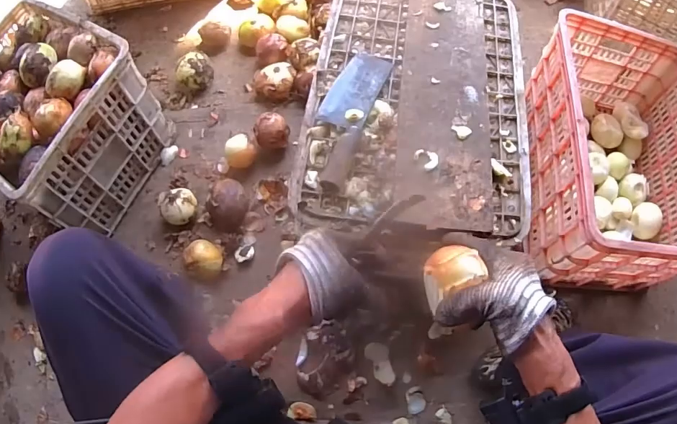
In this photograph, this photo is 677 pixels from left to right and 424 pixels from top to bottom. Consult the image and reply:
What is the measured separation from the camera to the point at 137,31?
3.473 feet

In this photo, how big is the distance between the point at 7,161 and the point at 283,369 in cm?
61.5

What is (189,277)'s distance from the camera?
0.79 m

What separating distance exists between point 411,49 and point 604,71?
20.90 inches

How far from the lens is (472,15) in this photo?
685mm

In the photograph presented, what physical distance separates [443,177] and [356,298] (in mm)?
252

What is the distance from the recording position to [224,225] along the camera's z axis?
2.774 ft

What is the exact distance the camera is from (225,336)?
1.199 ft

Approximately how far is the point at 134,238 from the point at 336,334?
1.479 feet

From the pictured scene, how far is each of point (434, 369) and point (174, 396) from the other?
21.32 inches

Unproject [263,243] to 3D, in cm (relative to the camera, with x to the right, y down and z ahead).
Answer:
(-14.8, 6.3, 86.9)

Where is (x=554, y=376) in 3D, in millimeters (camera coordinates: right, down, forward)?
(179, 146, 330)

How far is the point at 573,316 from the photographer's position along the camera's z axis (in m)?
0.78

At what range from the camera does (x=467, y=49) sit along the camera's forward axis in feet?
2.16

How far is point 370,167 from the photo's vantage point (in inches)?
24.49

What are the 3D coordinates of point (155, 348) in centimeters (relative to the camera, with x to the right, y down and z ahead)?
(-16.9, 12.6, 36.9)

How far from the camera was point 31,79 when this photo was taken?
2.159 ft
